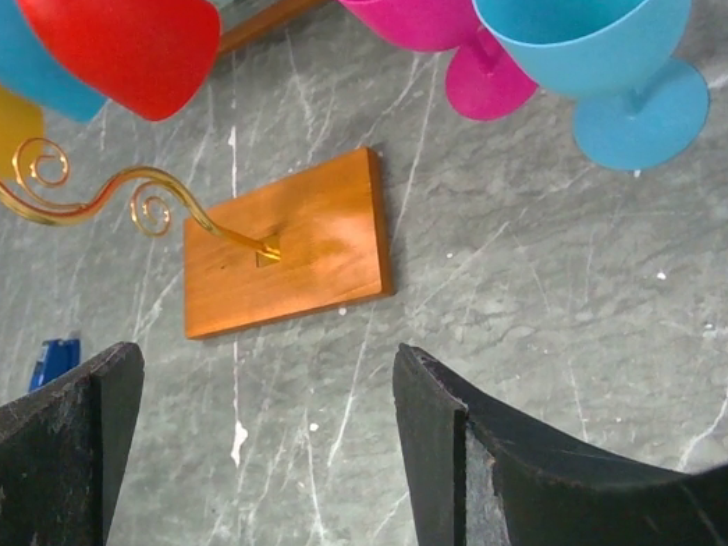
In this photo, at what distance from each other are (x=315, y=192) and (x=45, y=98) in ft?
0.698

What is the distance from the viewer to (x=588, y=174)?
1.330ft

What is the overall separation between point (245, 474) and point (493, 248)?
276 millimetres

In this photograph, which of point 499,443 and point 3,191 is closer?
point 499,443

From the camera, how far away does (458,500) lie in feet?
0.310

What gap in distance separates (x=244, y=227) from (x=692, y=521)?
1.659 ft

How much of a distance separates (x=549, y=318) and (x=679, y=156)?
0.396 ft

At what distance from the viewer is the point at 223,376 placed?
0.537 meters

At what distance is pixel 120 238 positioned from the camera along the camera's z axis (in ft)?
2.169

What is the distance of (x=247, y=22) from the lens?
57.8 centimetres

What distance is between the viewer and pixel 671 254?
37.2 cm

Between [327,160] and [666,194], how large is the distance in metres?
0.257

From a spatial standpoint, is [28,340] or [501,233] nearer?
[501,233]

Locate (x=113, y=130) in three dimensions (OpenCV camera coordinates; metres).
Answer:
(-0.307, -0.175, 0.709)

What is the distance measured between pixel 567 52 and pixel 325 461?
33.4cm

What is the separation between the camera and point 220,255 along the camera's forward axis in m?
0.541

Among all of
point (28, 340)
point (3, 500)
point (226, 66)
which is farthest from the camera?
point (28, 340)

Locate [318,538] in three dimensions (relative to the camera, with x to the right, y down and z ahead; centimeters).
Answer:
(-3.6, 20.3, 45.6)

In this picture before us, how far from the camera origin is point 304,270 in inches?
19.14

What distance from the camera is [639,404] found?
0.365 metres

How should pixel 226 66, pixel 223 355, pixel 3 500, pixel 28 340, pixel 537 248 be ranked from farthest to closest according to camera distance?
pixel 28 340 > pixel 226 66 > pixel 223 355 > pixel 537 248 > pixel 3 500

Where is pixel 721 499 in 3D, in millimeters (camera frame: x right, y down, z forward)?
(24, 15, 44)

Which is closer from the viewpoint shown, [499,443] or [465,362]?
[499,443]
